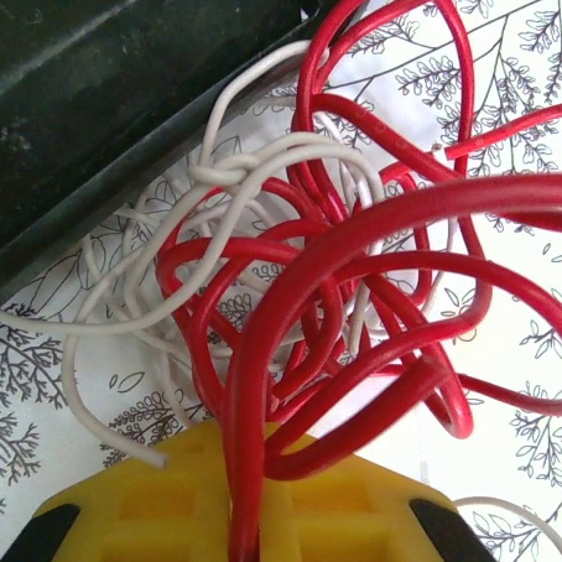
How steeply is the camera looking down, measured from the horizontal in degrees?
72°.
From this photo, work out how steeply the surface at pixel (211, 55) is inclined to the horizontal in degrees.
49°.
